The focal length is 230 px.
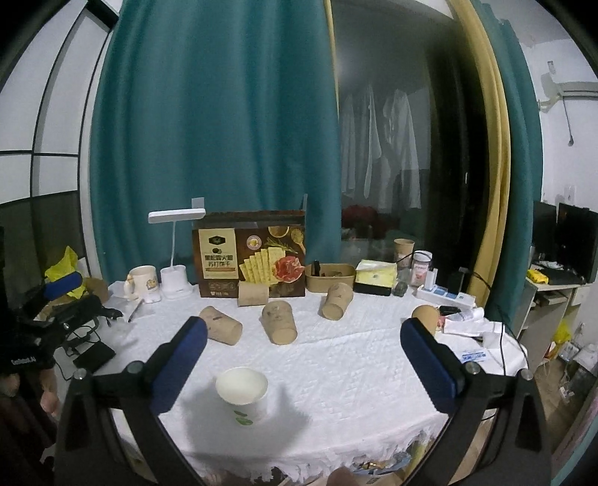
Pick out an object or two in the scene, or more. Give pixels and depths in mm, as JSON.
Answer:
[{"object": "white cup", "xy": [243, 396], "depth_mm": 240}]

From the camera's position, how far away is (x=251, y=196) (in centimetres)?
71.3

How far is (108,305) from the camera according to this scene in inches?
20.29

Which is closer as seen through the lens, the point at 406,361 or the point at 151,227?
the point at 406,361

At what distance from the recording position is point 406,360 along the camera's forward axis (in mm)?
390

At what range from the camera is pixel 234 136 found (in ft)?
2.068

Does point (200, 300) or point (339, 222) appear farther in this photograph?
point (339, 222)

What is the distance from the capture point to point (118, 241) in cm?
66.3

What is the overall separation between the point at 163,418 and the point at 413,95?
6.085 feet

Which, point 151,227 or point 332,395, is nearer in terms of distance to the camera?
point 332,395

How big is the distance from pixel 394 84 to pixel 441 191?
0.725 m

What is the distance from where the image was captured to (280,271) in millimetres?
659

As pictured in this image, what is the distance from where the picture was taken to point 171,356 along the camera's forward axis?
7.0 centimetres

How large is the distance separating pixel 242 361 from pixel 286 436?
0.634ft

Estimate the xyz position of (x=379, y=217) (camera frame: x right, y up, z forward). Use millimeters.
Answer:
(463, 202, 1312)

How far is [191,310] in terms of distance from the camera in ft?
1.886

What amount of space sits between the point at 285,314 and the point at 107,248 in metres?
0.724

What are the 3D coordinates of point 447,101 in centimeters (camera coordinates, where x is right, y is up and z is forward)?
(82.4, 85.2, 89.7)
